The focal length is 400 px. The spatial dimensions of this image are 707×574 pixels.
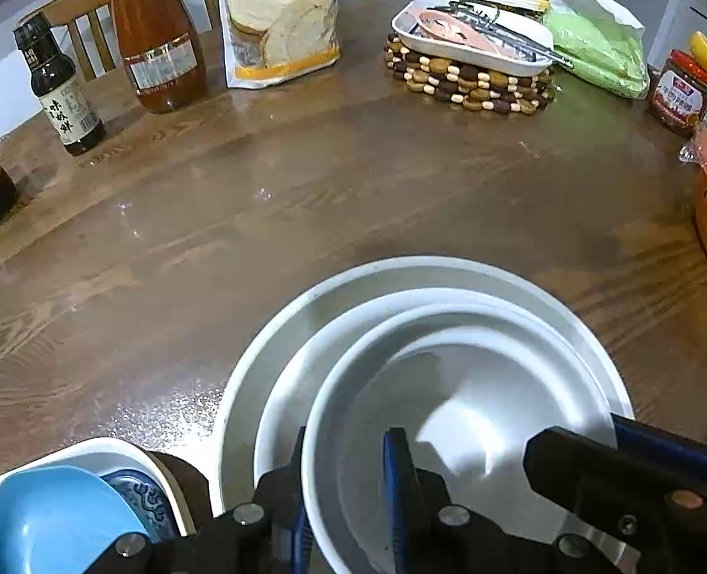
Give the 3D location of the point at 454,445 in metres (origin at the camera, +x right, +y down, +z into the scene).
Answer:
(0.036, 0.055, 0.127)

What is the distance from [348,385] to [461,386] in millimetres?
47

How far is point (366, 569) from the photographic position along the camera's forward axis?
73 mm

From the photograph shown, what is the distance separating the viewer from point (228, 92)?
32.9 cm

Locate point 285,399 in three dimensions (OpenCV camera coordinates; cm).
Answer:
(-2.1, 3.4, 11.6)

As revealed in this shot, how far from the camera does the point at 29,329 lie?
0.200 meters

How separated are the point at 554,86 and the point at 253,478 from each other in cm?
43.1

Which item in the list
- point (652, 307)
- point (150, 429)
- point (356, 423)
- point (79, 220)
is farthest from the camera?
point (79, 220)

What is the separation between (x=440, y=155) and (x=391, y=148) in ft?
0.115

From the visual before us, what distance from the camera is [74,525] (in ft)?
0.408

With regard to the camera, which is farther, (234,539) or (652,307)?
(652,307)

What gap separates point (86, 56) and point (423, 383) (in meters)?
1.257

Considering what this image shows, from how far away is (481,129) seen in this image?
283 mm

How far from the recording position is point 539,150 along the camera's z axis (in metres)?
0.271

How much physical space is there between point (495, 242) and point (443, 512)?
0.581 feet

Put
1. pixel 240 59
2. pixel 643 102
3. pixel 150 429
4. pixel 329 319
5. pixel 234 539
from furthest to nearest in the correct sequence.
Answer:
pixel 643 102 > pixel 240 59 > pixel 150 429 > pixel 329 319 > pixel 234 539

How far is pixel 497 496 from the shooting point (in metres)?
0.113

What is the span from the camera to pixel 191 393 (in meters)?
0.175

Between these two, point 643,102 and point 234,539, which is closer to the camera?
point 234,539

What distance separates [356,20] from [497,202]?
36.5cm

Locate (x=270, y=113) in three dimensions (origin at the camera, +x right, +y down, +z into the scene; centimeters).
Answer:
(-6.9, -14.7, 30.2)

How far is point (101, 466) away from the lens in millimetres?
140

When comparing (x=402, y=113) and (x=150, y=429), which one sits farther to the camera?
(x=402, y=113)
